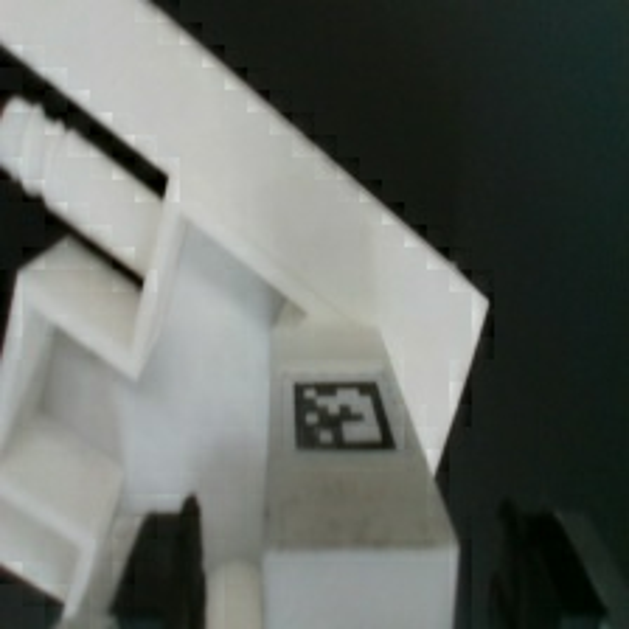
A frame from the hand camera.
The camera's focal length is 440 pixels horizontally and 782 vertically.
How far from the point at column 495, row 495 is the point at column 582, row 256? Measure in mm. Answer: 60 mm
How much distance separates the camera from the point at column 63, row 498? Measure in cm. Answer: 14 cm
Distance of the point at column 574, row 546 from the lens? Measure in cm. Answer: 8 cm
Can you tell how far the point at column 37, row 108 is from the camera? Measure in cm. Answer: 13 cm
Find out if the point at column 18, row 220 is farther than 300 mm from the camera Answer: no
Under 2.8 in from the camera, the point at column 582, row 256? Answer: no
